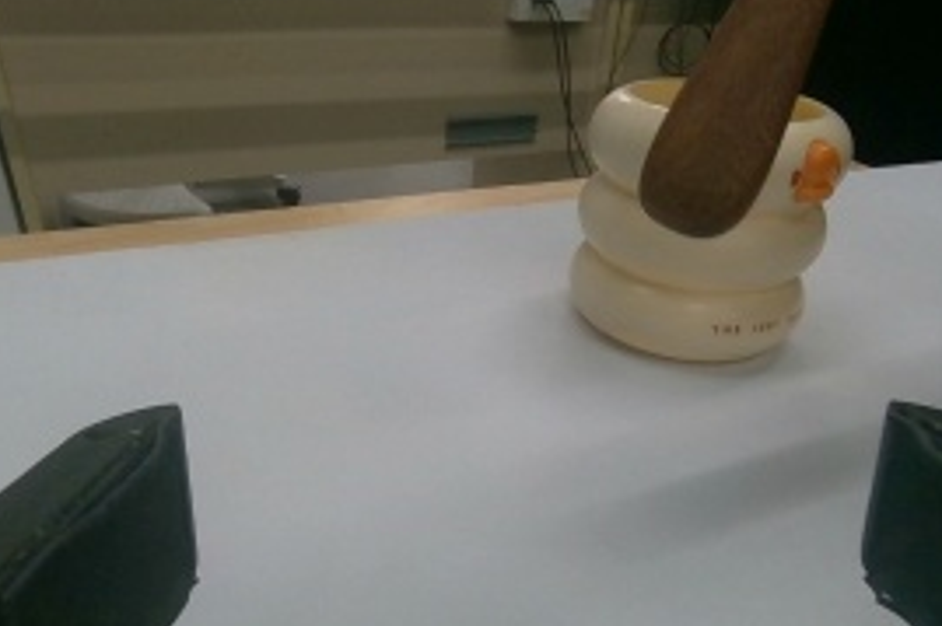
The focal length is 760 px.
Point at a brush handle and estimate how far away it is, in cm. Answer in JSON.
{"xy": [719, 134], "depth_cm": 18.1}
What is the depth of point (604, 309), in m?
0.322
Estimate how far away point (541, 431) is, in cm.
27.3
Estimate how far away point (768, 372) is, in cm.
31.7
